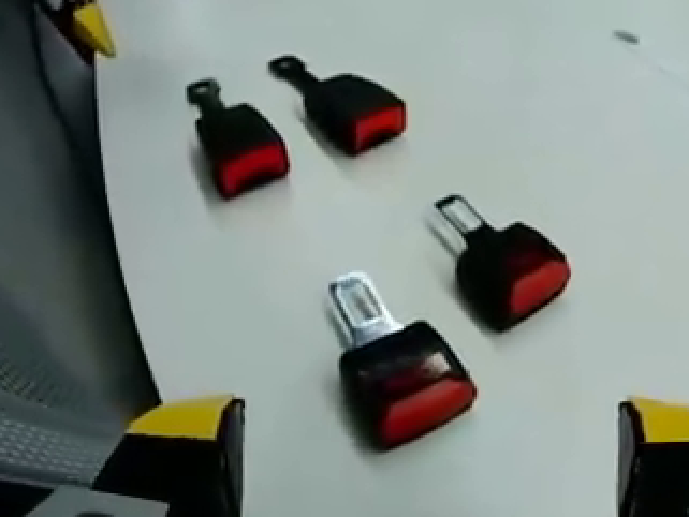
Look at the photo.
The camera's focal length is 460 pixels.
Q: Find the distance between point column 522, row 348 and point column 518, row 80. Use cm.
A: That's roughly 28.2 cm.
Q: Depth of point column 443, row 258 from the viewer in cm?
A: Looks like 26.8 cm.
Q: Of point column 509, row 417 and point column 518, row 80, is the latter farther from the camera?
A: yep
Q: State how much farther from the camera point column 644, row 16 is than point column 670, row 104. Use cm.
A: It's 16.2 cm farther away.
Q: Quick sanity check: point column 522, row 348 more than 16 cm out from the camera?
A: yep
Q: Work out how far point column 127, row 168 is from the camera's viewpoint. Use cm.
A: It's about 32.0 cm away.
